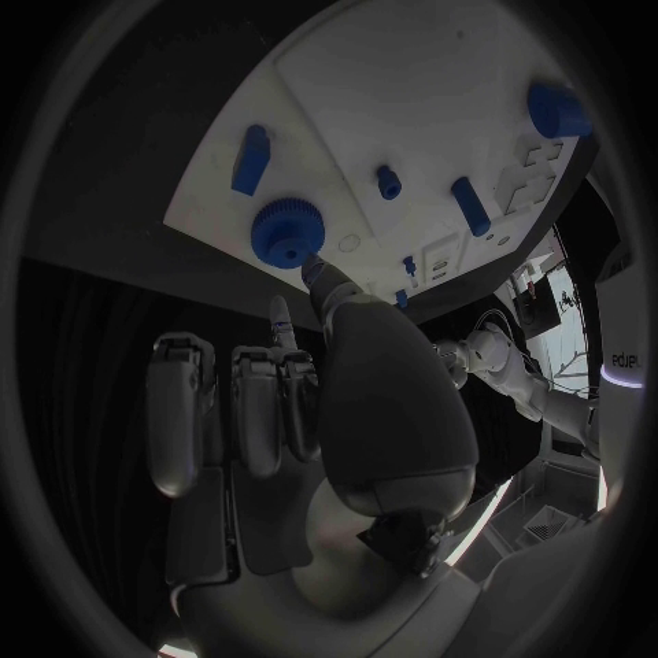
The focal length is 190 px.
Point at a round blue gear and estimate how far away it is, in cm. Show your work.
Location: (288, 229)
Edge pixels: (287, 199), (287, 267)
Span in pixels = 267 - 199 = 68 px
Actual span ≈ 4.8 cm
Depth = focal length × actual span / span in pixels = 190 × 4.8 / 68 = 13.4 cm
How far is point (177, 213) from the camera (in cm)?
9.6
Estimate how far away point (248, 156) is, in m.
0.065
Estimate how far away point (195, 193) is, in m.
0.091
